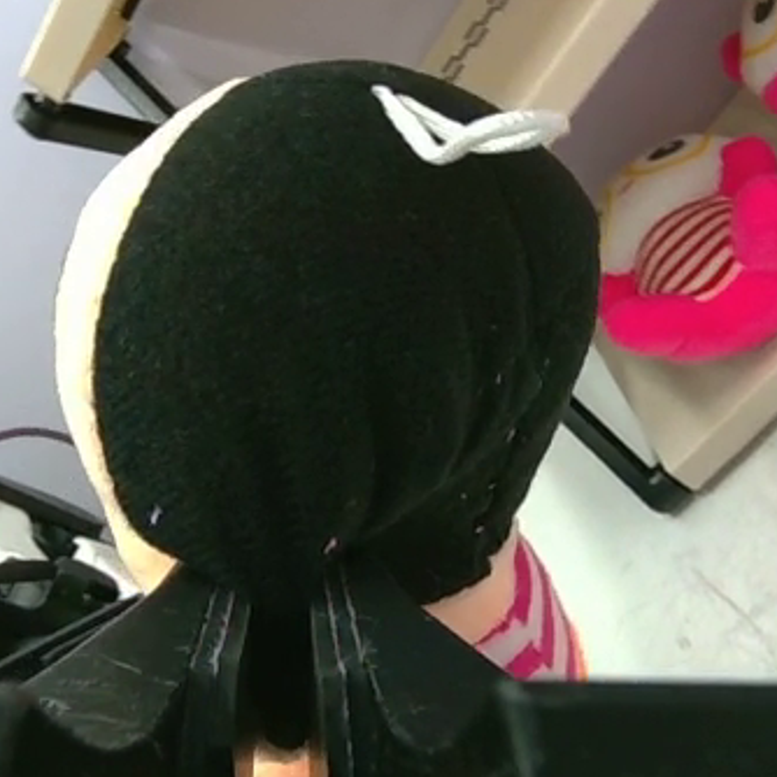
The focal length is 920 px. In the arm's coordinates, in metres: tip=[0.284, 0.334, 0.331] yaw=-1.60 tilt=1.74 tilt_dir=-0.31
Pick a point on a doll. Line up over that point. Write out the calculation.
Doll: at (329, 284)
Where the gripper would land: right of the picture
Offset right in the picture ~ 0.048 m (measured parallel to the ground, though from here the point appears left of the landing spot)
Offset up in the picture ~ -0.022 m
Picture right, in the arm's axes = (cos(yaw), sin(yaw)) = (cos(-1.60), sin(-1.60)) = (-0.029, -1.000)
Picture up, in the arm's axes = (-sin(yaw), cos(yaw)) = (1.000, -0.029)
Move = offset right * picture right + offset up * picture up = 0.048 * (-0.029, -1.000) + (-0.022) * (1.000, -0.029) = (-0.023, -0.047) m
Goal = tip + move = (0.284, 0.334) + (-0.023, -0.047) = (0.261, 0.287) m
Length of the move = sqrt((-0.023)**2 + (-0.047)**2) = 0.052 m
Lined up before moving (within 0.02 m)? 0.052 >= 0.02, so no
